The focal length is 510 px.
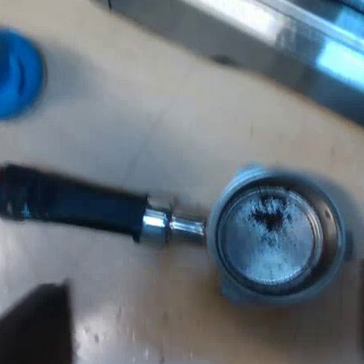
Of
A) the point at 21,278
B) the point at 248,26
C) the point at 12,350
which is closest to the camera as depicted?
the point at 12,350

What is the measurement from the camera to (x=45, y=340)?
94 mm

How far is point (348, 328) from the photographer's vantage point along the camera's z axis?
0.243 metres

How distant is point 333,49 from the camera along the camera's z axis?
21.1 cm

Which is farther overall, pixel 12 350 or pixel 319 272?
pixel 319 272

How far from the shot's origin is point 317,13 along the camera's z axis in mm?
212

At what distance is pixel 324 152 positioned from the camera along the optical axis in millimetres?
257

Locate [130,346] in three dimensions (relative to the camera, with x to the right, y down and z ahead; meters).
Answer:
(-0.025, 0.081, 0.251)

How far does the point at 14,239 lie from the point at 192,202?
0.302ft

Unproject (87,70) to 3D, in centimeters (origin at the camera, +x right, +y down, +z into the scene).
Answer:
(-5.0, -5.9, 27.5)

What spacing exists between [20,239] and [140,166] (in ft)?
0.233

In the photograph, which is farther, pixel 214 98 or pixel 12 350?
pixel 214 98

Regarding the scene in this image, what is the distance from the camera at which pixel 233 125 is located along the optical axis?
26.3cm

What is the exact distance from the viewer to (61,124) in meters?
0.271

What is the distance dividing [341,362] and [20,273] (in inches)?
6.47

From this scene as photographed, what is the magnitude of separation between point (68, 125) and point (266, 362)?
156 millimetres

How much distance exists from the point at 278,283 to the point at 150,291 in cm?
6.4

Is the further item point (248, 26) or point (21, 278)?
point (21, 278)

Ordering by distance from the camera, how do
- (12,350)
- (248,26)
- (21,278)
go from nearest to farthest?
(12,350) < (248,26) < (21,278)

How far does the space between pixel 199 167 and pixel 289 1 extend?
90mm

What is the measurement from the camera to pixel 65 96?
273 mm

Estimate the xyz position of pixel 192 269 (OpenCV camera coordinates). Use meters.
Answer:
(0.005, 0.044, 0.254)

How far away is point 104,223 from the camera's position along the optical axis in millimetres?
239
